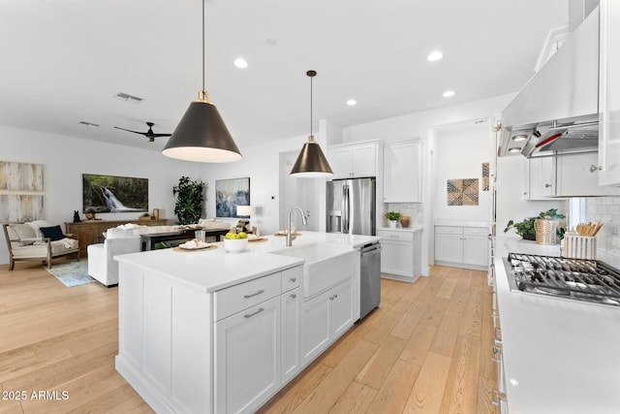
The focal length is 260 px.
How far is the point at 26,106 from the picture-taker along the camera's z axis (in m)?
4.20

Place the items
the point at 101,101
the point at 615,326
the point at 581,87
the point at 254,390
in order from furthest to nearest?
the point at 101,101 → the point at 254,390 → the point at 581,87 → the point at 615,326

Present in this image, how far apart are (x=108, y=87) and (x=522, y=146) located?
473 cm

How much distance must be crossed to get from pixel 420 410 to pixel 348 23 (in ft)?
9.93

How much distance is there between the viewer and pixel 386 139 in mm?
4988

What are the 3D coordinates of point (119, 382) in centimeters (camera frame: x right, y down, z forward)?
(-138, 127, 190)

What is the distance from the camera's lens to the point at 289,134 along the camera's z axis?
6.13 meters

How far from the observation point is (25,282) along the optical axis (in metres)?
4.14

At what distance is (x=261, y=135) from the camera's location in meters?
6.20

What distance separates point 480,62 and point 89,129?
7.10 m

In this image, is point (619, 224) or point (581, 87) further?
point (619, 224)

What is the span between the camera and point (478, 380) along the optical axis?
1930 mm

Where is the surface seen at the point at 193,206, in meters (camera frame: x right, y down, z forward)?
(-3.61, -0.03, 8.08)

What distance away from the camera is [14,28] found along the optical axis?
7.64ft

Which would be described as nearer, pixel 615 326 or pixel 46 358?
pixel 615 326

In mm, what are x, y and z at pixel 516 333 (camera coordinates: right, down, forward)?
(662, 403, 836)

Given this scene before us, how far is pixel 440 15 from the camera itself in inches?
88.5

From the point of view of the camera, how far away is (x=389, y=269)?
14.3 ft

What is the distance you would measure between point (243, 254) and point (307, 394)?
109 centimetres

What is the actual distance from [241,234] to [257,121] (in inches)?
140

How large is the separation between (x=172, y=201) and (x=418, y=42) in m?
7.82

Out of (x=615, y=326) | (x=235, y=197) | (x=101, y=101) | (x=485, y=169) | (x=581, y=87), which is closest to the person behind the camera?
(x=615, y=326)

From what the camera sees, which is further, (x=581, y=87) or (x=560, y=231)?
(x=560, y=231)
